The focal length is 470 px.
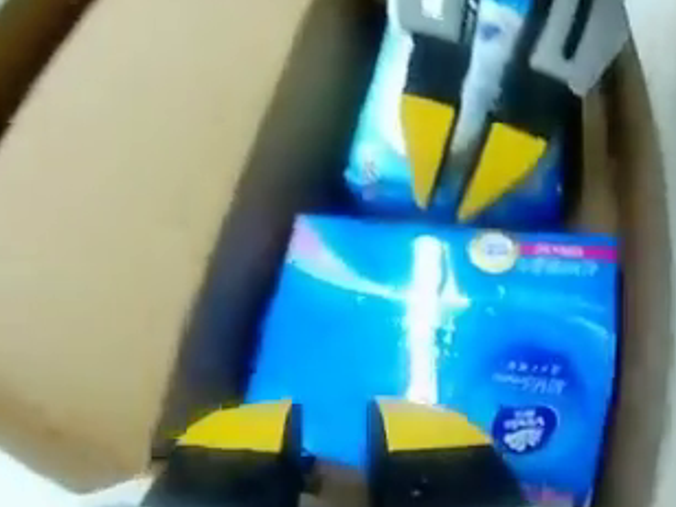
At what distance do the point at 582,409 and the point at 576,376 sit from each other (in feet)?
0.038

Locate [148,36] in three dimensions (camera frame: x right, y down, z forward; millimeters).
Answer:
(-99, -111, 206)

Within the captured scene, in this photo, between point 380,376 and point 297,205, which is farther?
point 297,205

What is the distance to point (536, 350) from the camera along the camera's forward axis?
0.470 ft

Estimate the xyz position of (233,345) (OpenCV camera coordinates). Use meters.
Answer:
(-0.042, 0.038, 0.181)

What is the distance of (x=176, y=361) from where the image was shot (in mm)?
153

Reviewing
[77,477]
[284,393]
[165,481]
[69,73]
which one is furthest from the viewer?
[69,73]

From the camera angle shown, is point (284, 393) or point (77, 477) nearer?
point (77, 477)

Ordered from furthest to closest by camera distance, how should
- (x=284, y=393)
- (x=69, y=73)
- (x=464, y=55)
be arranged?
1. (x=69, y=73)
2. (x=284, y=393)
3. (x=464, y=55)

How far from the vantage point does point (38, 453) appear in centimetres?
11.4

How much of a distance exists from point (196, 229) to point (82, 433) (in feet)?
0.296

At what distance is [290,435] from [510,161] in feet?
0.389

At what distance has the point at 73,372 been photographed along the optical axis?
0.486 ft

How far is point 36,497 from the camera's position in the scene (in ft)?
0.830

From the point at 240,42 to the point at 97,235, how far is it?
11.3 cm

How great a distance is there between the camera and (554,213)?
0.188 metres

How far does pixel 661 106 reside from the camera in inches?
8.47

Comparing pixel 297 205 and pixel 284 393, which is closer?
pixel 284 393

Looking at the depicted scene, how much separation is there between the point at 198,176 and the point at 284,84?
2.34 inches

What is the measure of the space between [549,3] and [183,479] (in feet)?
0.538

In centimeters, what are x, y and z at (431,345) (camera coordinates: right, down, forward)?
(3.3, 3.3, 15.8)

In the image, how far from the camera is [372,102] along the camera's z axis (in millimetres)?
220

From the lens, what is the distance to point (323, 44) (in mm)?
226
